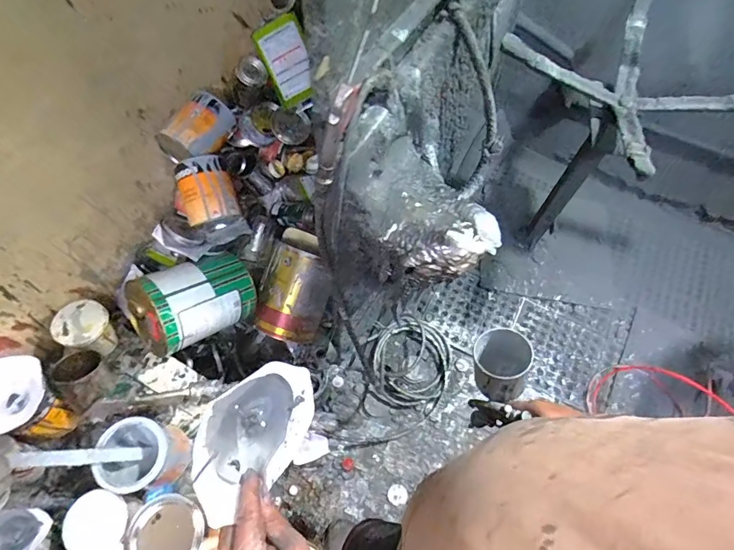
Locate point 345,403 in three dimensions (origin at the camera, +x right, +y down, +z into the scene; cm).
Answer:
(-7.2, 43.6, 142.4)

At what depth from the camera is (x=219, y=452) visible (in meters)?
0.404

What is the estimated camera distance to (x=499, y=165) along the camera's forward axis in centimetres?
195.8

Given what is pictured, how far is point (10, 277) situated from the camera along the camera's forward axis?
73.5 cm

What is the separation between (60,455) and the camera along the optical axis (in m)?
0.612

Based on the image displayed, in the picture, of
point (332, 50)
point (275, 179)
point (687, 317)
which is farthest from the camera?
point (687, 317)

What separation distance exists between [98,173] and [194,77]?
0.289m

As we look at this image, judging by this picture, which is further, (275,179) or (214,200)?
(275,179)

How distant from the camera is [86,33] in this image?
0.674 metres

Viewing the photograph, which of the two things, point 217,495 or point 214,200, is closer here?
point 217,495

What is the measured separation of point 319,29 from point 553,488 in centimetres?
45.0

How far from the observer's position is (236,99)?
3.231 feet

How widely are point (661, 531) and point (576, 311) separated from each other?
1.579 m

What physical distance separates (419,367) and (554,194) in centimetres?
80.1

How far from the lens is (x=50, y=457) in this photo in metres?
0.601

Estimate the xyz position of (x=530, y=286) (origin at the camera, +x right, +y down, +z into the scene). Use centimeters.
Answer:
(66.0, 4.6, 169.9)

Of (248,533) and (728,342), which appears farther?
(728,342)

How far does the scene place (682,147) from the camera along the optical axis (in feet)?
5.439

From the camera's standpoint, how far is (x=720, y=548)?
0.633ft

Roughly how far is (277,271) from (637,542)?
0.810 metres

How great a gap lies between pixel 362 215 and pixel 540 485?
0.451 metres

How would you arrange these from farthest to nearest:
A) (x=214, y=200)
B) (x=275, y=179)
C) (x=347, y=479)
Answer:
(x=347, y=479) > (x=275, y=179) > (x=214, y=200)

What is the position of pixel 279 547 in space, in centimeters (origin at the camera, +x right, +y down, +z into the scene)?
(-7.8, 24.2, 37.5)
